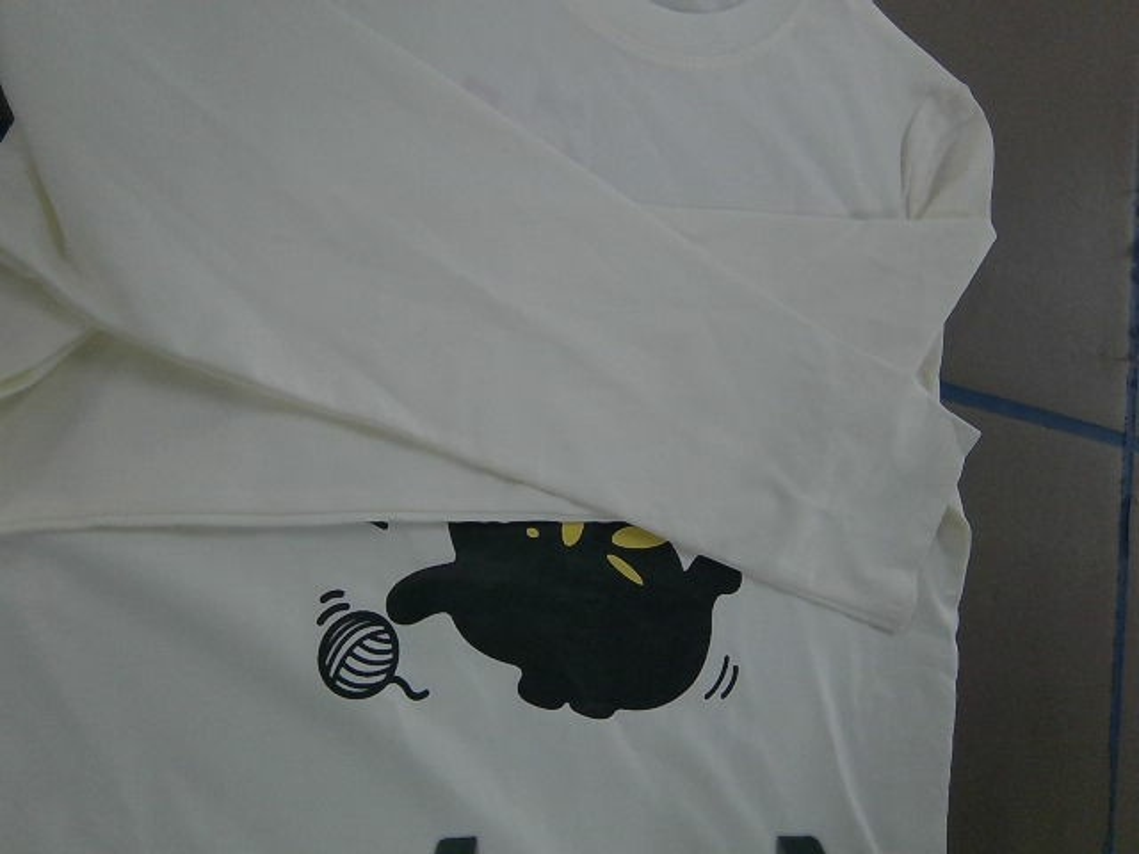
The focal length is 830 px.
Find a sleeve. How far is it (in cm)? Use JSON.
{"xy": [298, 214], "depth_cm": 30.5}
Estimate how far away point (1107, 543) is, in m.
0.526
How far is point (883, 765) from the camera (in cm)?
42.4
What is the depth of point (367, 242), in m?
0.316
